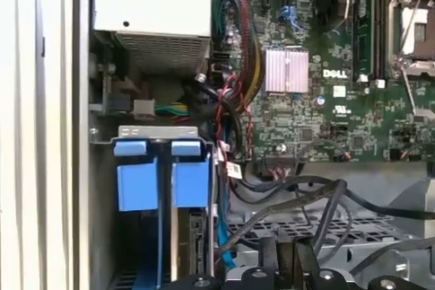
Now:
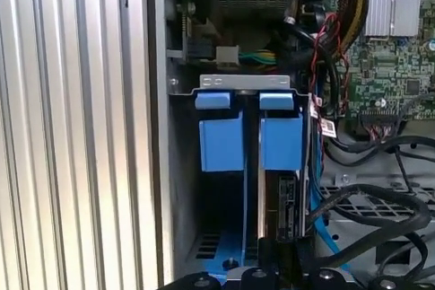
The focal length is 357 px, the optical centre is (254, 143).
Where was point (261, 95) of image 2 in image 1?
[173, 143]
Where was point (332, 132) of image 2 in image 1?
[237, 174]
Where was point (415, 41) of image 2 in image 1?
[307, 97]
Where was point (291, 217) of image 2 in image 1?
[200, 249]
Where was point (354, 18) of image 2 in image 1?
[254, 78]
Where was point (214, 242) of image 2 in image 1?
[130, 281]
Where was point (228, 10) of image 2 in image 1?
[145, 67]
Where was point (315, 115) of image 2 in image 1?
[222, 159]
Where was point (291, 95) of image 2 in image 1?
[198, 143]
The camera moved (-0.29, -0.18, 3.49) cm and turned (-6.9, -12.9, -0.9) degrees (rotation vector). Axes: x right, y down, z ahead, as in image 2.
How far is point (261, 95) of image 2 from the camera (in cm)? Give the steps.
In image 1: (173, 143)
Lens distortion: small
Without the rotation = (173, 143) rotated by (6.9, 12.9, 0.9) degrees = (255, 100)
Parallax in x = 255 - 261 = -6 px, too small to triangulate
Estimated depth ≈ 17.2 cm
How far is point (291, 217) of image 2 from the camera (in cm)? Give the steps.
In image 1: (200, 249)
Lens distortion: small
Without the rotation = (200, 249) rotated by (6.9, 12.9, 0.9) degrees = (280, 203)
Parallax in y = 203 - 217 = -14 px
Pixels from centre = 203 - 143 = 60 px
Depth = (focal length · move down - pixels from centre · move ahead) / parallax = (357 · (-0.18) - 60 · 3.49) / (-14) = (-64.26 - 209.4) / (-14) = -273.66 / (-14) = 19.5 cm
